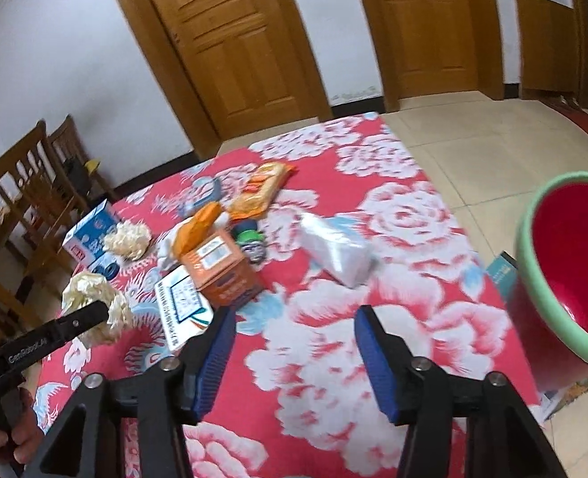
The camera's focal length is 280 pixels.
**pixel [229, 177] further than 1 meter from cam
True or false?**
false

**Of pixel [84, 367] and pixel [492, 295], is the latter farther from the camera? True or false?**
false

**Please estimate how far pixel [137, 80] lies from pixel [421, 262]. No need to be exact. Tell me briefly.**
Around 1.96 meters, point to point.

